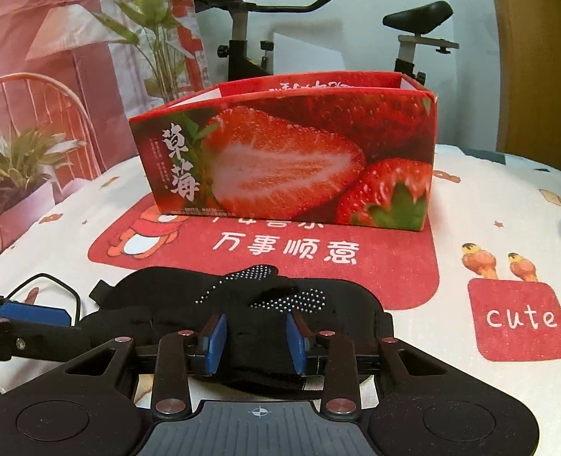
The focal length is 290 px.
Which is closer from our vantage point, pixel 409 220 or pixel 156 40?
pixel 409 220

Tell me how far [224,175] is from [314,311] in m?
0.17

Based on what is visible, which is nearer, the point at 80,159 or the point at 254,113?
the point at 254,113

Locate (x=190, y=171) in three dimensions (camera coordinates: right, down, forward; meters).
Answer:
(-0.093, -0.060, 0.289)

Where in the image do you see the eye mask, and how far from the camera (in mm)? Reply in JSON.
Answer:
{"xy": [351, 312], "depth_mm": 163}

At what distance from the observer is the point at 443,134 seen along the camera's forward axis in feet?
3.47

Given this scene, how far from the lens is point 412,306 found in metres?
0.18

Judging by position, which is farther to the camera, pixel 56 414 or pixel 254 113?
pixel 254 113

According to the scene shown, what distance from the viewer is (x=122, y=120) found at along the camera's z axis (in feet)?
1.96

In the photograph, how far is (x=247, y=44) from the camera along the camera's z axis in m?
0.90

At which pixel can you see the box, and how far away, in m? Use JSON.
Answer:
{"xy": [289, 156], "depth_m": 0.248}

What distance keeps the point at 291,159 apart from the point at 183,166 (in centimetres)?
11.8

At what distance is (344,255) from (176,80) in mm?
773

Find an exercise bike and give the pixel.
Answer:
(417, 17)

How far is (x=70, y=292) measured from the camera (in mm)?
237

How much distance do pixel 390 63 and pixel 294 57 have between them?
1.311 feet

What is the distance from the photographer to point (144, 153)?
11.51 inches

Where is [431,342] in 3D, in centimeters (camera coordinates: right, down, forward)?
(9.7, 7.0, 15.5)

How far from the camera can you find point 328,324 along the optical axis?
0.15 metres

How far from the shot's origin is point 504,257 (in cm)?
20.2
